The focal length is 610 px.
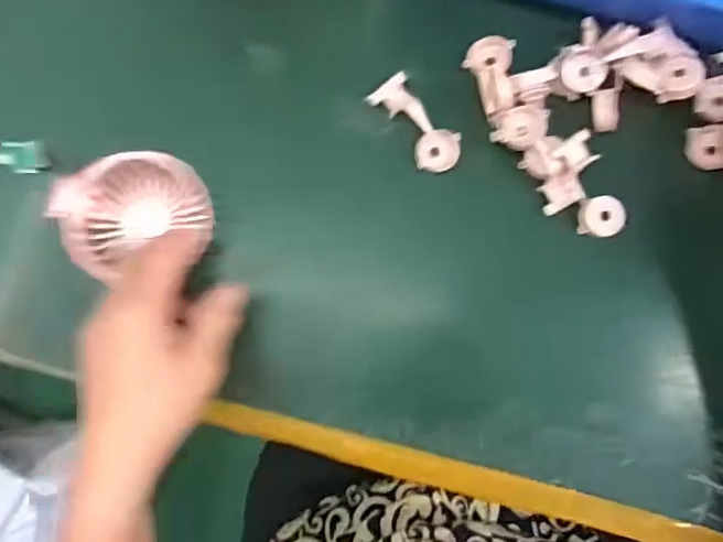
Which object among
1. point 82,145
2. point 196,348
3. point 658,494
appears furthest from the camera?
point 82,145

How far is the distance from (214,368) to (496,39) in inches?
11.63

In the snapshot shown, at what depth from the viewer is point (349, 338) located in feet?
1.572

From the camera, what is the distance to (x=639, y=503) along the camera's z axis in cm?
41.8

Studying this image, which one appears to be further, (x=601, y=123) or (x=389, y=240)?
(x=389, y=240)

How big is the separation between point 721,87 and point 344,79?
0.260 metres

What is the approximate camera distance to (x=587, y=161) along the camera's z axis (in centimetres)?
40.5

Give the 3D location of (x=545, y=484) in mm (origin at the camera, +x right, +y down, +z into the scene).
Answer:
(124, 144, 416)

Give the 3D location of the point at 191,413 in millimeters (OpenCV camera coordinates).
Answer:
(-102, 85, 367)

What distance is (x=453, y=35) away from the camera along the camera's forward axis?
45.0 centimetres

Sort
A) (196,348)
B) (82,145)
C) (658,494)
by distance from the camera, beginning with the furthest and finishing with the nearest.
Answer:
(82,145), (658,494), (196,348)

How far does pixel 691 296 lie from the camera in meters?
0.442

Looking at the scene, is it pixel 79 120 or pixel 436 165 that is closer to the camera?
pixel 436 165

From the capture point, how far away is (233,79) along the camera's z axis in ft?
1.547

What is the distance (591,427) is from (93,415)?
12.70 inches

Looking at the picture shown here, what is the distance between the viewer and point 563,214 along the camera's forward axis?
43.4cm

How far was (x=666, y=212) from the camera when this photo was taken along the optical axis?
1.410 feet

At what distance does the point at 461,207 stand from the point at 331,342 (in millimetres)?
144

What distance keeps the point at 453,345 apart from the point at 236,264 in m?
0.178

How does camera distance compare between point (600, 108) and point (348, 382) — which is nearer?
point (600, 108)

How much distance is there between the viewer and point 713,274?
42.8 cm

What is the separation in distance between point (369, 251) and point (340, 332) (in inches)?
2.64

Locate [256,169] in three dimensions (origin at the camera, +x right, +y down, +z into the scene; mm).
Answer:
(-82, -80, 479)
